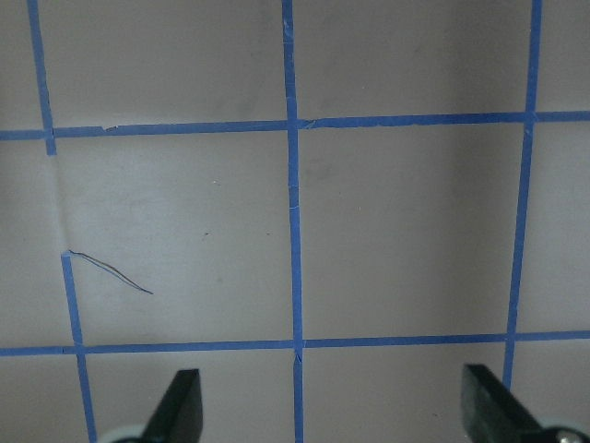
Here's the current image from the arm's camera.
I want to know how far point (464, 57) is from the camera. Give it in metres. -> about 0.417 metres
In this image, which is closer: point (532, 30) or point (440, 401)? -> point (532, 30)
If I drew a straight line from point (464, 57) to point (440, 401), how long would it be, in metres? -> about 0.381 metres
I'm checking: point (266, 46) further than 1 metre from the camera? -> no
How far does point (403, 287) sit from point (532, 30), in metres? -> about 0.287 metres
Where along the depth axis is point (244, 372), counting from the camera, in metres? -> about 0.488 metres
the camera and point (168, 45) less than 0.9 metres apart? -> yes
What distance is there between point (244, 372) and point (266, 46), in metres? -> about 0.352 metres
